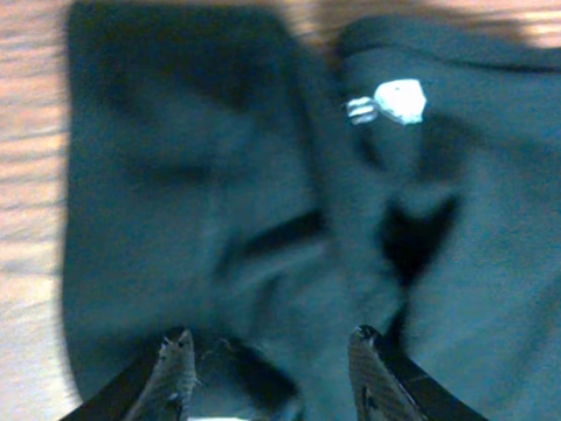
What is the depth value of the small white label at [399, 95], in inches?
Depth: 6.1 inches.

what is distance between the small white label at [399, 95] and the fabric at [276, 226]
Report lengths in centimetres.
Estimated: 7.7 centimetres.

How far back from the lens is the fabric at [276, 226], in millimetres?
It's roughly 175 millimetres from the lens.

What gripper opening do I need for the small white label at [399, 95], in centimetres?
roughly 2.0 centimetres

